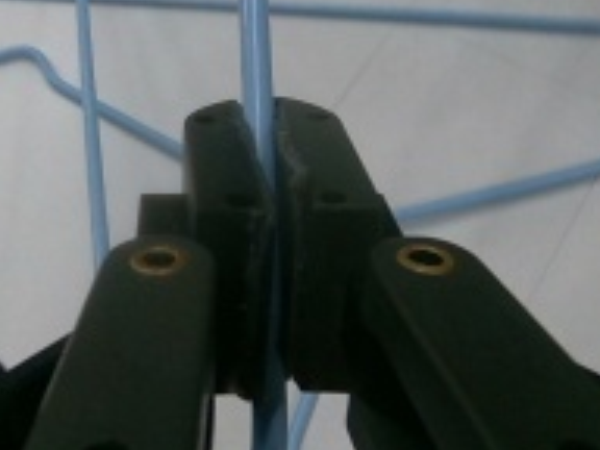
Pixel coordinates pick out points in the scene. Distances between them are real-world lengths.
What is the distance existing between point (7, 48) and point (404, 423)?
26.0cm

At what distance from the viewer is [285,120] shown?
0.360 feet

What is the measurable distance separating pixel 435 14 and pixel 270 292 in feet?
0.706

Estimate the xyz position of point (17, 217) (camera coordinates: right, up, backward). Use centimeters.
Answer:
(-10.6, 0.3, -24.2)

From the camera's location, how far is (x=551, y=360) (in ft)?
0.222

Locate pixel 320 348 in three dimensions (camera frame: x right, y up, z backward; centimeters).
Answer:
(0.2, -1.6, -9.1)

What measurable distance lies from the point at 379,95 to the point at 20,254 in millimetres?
147

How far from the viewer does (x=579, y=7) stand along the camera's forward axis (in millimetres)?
280

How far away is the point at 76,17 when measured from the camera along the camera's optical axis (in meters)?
0.285

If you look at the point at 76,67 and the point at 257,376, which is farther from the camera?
the point at 76,67

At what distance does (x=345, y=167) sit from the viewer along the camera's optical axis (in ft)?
0.318

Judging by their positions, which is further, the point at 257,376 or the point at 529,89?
the point at 529,89

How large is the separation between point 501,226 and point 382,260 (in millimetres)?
167

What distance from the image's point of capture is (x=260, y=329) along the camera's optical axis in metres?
0.091

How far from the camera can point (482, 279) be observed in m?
0.080

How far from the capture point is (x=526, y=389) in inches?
2.50

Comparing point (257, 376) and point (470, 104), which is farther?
point (470, 104)

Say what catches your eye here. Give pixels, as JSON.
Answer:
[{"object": "blue hanger", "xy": [254, 17]}]
